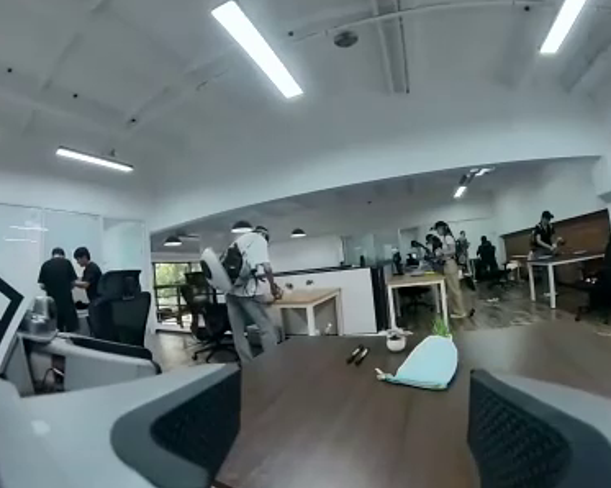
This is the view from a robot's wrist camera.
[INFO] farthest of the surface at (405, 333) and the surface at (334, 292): the surface at (334, 292)
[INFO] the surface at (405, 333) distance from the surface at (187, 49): 11 ft
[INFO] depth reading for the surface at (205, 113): 12 ft
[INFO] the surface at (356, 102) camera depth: 11 ft
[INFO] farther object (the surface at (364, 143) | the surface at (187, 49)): the surface at (364, 143)
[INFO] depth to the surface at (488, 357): 2 ft
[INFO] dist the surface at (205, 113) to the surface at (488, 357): 14 ft
